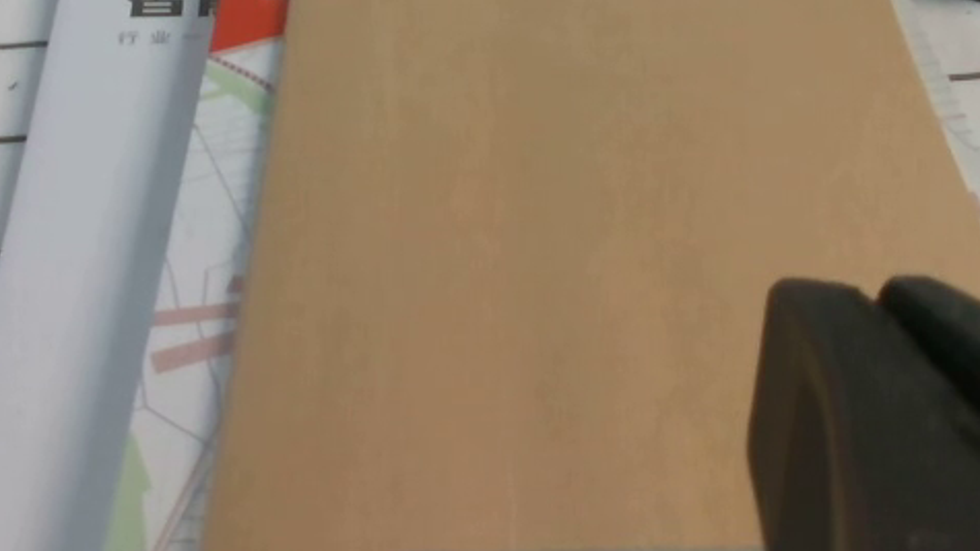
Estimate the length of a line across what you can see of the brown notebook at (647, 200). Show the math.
Physical span ≈ 15.0 cm
Edge pixels: (259, 202), (973, 199)
Span in pixels = √((973 − 259)² + (202 − 199)²) = 714 px
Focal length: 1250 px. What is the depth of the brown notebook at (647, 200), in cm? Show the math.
Distance = focal length × physical span ÷ span in pixels = 1250 × 15.0 ÷ 714 = 26.3 cm
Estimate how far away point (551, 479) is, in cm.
22.3
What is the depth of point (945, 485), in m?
0.080
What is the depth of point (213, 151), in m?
0.307
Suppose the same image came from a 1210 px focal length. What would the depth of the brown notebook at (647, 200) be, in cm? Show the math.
Distance = focal length × physical span ÷ span in pixels = 1210 × 15.0 ÷ 714 = 25.4 cm
